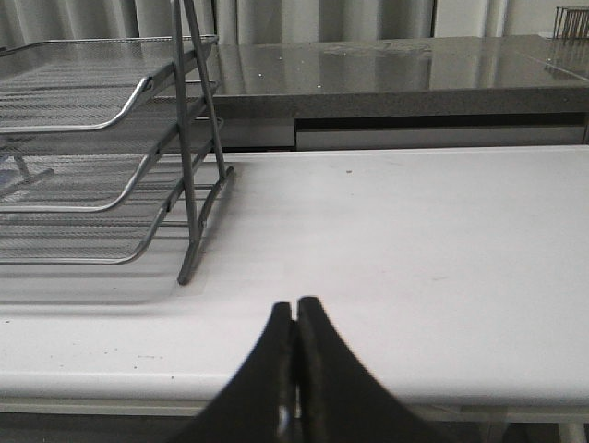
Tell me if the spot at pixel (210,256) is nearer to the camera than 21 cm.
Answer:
no
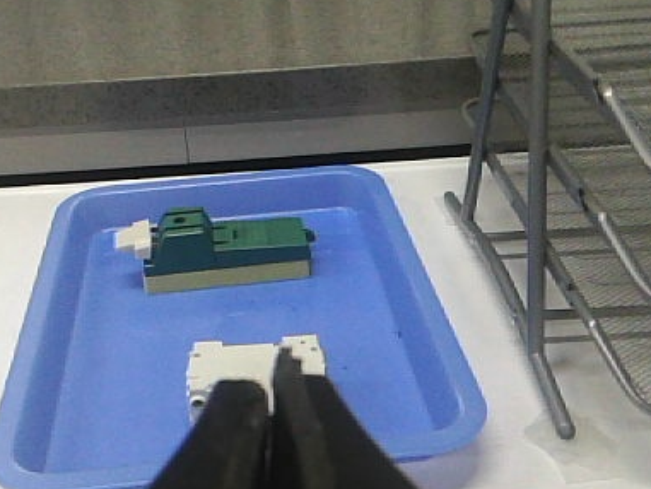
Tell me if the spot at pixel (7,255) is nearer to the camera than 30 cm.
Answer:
no
